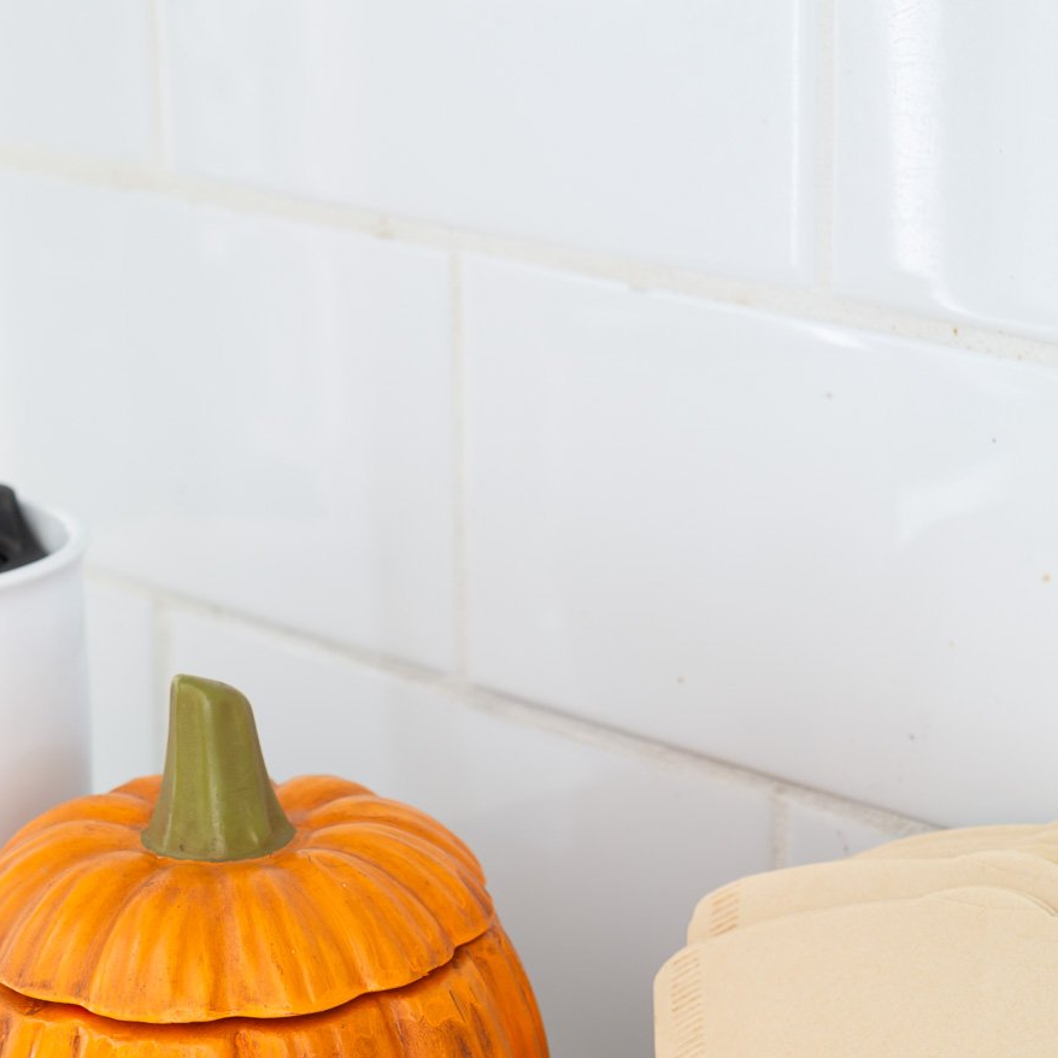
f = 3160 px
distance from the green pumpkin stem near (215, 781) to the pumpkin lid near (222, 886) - 1 inch
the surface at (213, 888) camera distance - 26 inches
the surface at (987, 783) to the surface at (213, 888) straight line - 7 inches
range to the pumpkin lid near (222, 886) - 26 inches
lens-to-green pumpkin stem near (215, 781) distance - 26 inches
